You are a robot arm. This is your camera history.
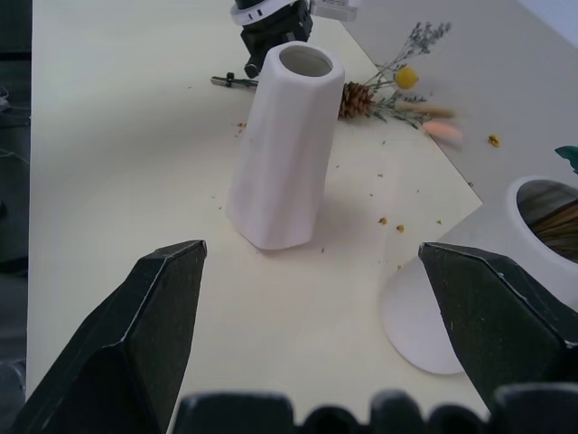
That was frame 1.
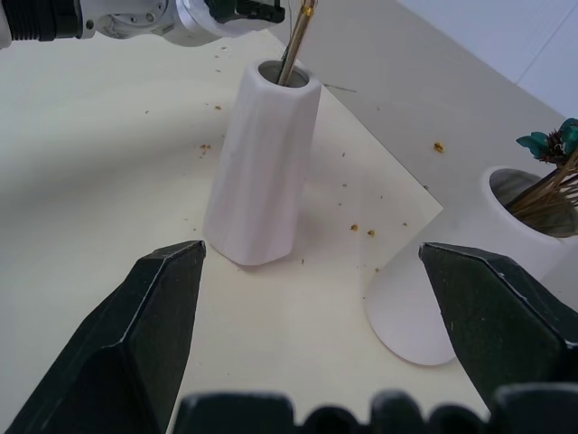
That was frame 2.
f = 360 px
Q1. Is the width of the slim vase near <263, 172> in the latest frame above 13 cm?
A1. no

